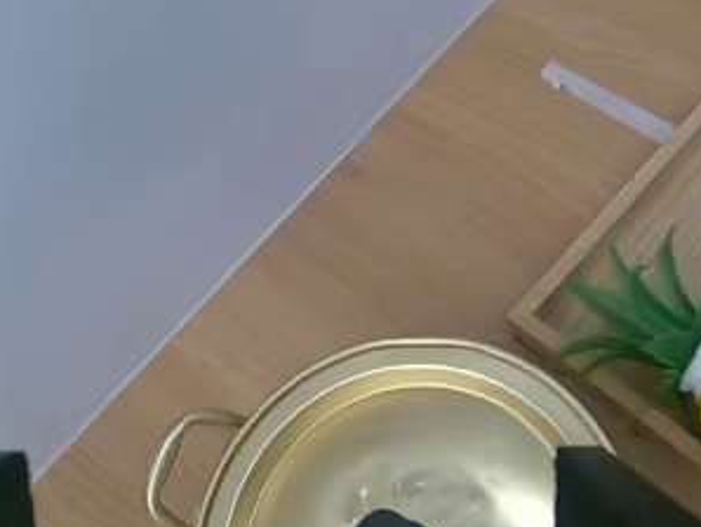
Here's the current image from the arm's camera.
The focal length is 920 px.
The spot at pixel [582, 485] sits 4.0 inches from the camera.
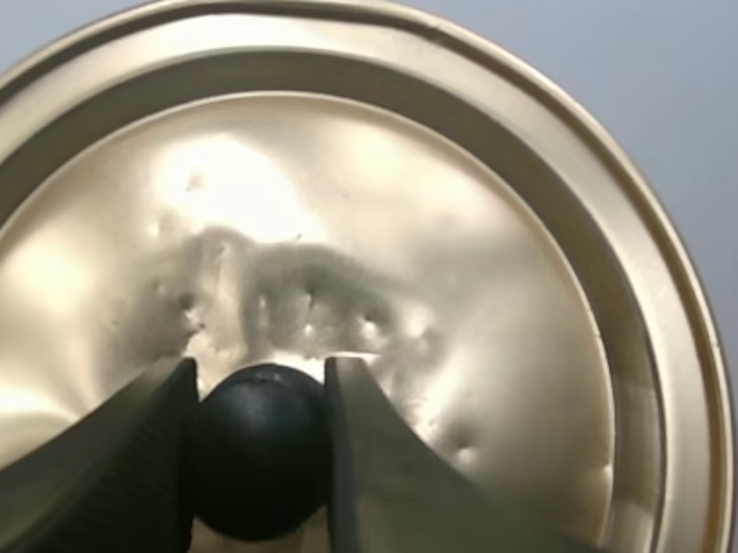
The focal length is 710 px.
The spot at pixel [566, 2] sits 14.1 inches from the camera.
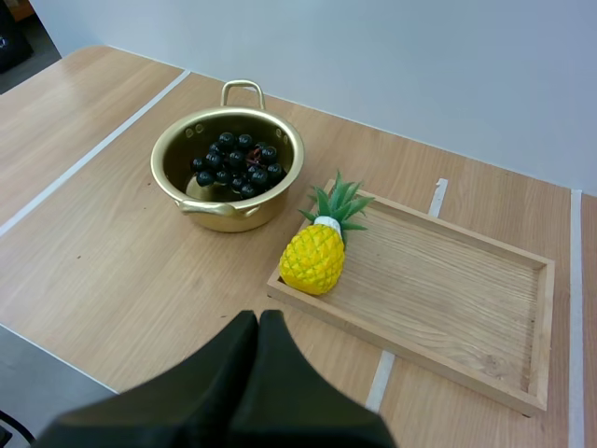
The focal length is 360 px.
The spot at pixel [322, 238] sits 13.3 inches from the camera.
